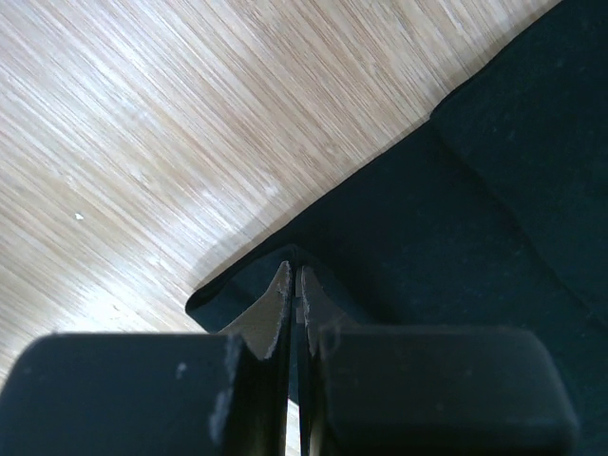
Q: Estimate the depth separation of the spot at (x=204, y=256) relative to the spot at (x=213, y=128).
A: approx. 2.8cm
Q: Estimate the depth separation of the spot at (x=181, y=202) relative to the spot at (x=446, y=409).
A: approx. 14.7cm
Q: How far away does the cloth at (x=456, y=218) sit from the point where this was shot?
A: approx. 17.6cm
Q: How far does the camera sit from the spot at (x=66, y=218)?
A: approx. 18.4cm
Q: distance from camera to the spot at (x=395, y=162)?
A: approx. 16.6cm
